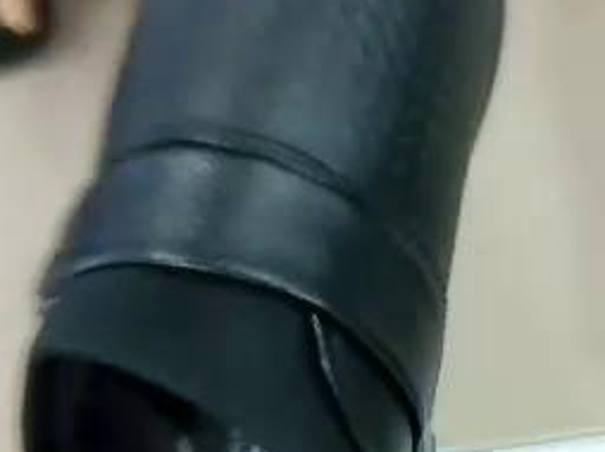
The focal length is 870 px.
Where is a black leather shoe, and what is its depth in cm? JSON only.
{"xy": [239, 353], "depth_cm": 11.4}
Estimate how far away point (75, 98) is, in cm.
53.9
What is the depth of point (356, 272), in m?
0.125
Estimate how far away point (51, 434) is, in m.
0.128
